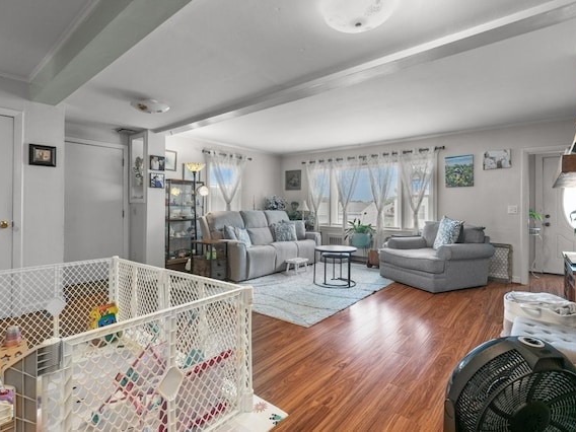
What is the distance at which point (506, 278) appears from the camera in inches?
172

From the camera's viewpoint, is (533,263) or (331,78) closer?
(331,78)

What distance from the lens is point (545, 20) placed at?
67.9 inches

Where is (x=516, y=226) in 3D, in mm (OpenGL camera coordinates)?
(3299, -153, -4323)

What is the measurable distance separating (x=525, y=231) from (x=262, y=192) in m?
4.73

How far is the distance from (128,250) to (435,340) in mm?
4374

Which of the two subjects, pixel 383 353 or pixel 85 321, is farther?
pixel 85 321

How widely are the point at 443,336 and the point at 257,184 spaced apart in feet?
15.9

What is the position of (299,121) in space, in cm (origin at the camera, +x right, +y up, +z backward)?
(17, 134, -433)

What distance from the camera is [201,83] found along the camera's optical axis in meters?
2.93

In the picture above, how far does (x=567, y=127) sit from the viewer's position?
13.0ft

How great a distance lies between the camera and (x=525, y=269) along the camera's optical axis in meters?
4.23

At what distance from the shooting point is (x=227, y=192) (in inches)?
234

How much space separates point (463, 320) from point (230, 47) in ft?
10.3

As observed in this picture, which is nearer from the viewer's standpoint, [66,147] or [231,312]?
[231,312]

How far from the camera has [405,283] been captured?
4.21 meters

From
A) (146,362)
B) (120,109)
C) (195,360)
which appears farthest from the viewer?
(120,109)

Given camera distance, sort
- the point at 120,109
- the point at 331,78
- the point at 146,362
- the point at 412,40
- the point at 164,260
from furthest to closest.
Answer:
the point at 164,260
the point at 120,109
the point at 331,78
the point at 412,40
the point at 146,362

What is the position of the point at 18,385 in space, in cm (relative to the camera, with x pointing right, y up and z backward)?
(-60, -38, -71)

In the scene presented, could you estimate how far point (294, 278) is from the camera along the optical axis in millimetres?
4558

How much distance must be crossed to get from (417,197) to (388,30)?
12.1 ft

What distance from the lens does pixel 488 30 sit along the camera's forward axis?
1849 mm

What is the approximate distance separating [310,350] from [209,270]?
2.35m
